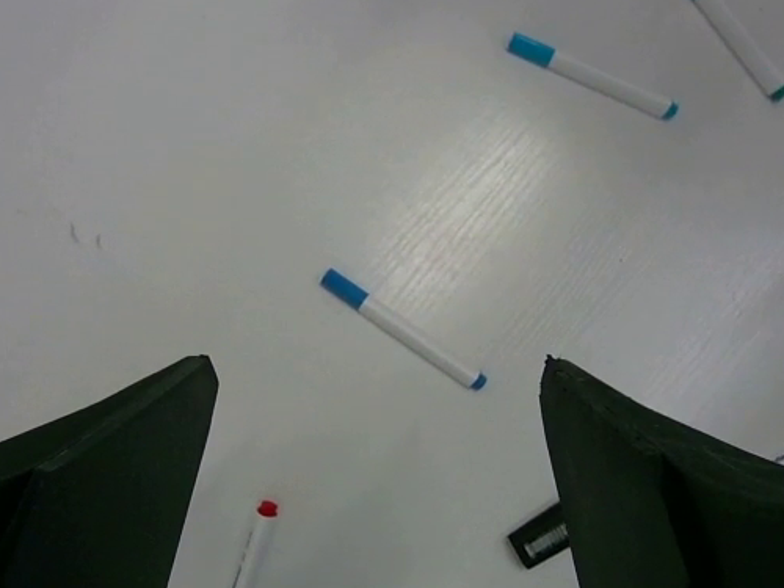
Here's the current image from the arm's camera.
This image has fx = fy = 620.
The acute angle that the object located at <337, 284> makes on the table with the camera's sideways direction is 36°.
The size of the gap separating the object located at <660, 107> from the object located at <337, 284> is 7 inches.
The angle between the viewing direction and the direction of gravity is 6°.
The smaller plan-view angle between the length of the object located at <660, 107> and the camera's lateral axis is 25°.
